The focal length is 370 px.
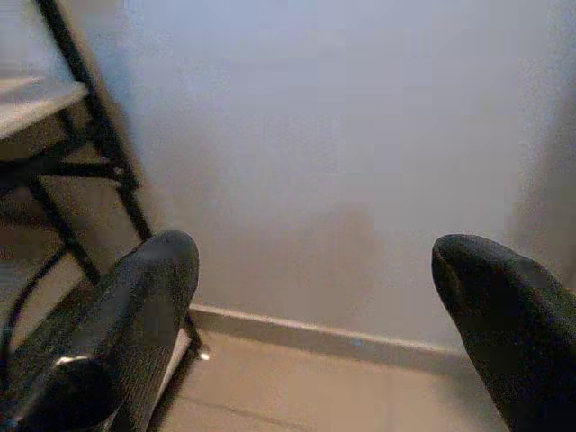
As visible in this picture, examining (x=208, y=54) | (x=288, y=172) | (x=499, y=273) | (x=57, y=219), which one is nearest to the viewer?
(x=499, y=273)

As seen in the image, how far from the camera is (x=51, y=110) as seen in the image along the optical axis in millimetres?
463

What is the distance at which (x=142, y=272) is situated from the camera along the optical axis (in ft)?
0.232

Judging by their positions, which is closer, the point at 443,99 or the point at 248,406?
the point at 443,99

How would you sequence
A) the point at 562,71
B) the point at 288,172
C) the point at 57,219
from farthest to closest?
the point at 57,219 > the point at 288,172 > the point at 562,71

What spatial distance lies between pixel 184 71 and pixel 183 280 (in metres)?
0.495

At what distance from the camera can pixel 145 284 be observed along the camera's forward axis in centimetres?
6.8

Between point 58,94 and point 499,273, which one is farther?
point 58,94

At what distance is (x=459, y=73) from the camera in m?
0.417

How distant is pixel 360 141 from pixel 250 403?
2.128ft

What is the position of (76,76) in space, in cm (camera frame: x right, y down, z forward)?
(-31.1, -19.7, 52.8)

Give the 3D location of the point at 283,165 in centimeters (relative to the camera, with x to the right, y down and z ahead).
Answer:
(-0.8, -7.3, 56.9)

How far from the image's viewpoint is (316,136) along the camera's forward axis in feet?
1.710

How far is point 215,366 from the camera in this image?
908 mm

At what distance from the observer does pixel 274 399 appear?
2.703 ft

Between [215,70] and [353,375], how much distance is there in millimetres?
707

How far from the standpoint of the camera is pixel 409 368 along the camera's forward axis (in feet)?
2.695

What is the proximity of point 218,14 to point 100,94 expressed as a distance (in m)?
0.251

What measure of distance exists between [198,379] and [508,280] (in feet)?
3.117

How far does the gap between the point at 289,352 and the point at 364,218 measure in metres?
0.480

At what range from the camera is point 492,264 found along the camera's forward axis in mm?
77

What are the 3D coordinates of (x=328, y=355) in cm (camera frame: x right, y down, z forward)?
(9.5, 34.9, 88.4)

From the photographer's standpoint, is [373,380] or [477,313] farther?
[373,380]
